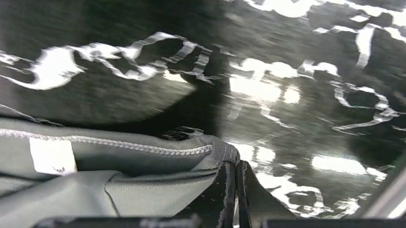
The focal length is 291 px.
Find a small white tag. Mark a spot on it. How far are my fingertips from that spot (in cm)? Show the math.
Where the fingertips would meet: pixel (236, 168), depth ≈ 14.9 cm
Small white tag: pixel (53, 155), depth ≈ 17.1 cm
Ahead = object depth − fingertip depth = 17.1 − 14.9 = 2.2 cm
Right of the fingertips ≈ -10.9 cm
Down from the fingertips ≈ -0.4 cm
Total distance = √(ahead² + right² + down²) = √(2.2² + (-10.9)² + (-0.4)²) = 11.1 cm
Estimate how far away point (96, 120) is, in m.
0.16
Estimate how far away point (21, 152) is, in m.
0.17
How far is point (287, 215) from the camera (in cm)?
8.1
